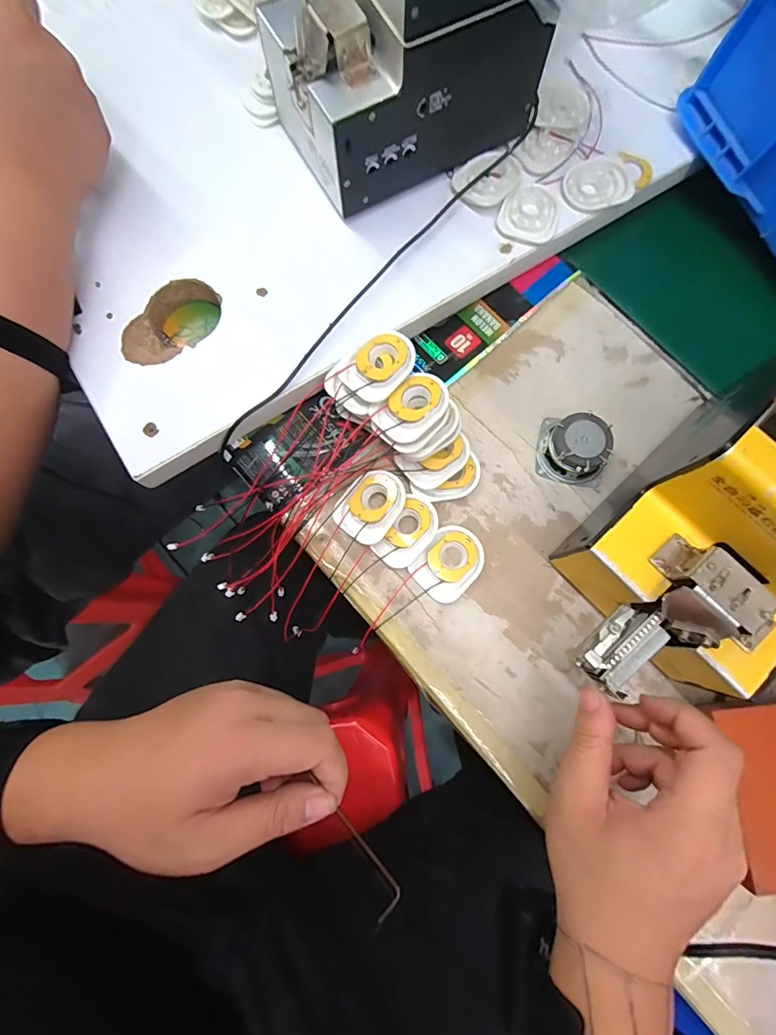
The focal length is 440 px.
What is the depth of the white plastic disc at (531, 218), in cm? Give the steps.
Opposite edges: (497, 214), (558, 214)
True span ≈ 5.2 cm
Apparent span = 558 - 497 = 61 px
Distance from the camera = focal length × true span / apparent span = 440 × 5.2 / 61 = 37.5 cm
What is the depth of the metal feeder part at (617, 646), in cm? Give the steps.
Opposite edges: (659, 611), (599, 686)
True span ≈ 6.0 cm
Apparent span = √((659 - 599)² + (686 - 611)²) = 96 px
Distance from the camera = focal length × true span / apparent span = 440 × 6.0 / 96 = 27.5 cm
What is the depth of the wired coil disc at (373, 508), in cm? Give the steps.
Opposite edges: (394, 474), (348, 536)
True span ≈ 6.1 cm
Apparent span = √((394 - 348)² + (536 - 474)²) = 77 px
Distance from the camera = focal length × true span / apparent span = 440 × 6.1 / 77 = 34.9 cm
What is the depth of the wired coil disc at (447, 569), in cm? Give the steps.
Opposite edges: (474, 534), (428, 596)
True span ≈ 6.0 cm
Apparent span = √((474 - 428)² + (596 - 534)²) = 77 px
Distance from the camera = focal length × true span / apparent span = 440 × 6.0 / 77 = 34.3 cm
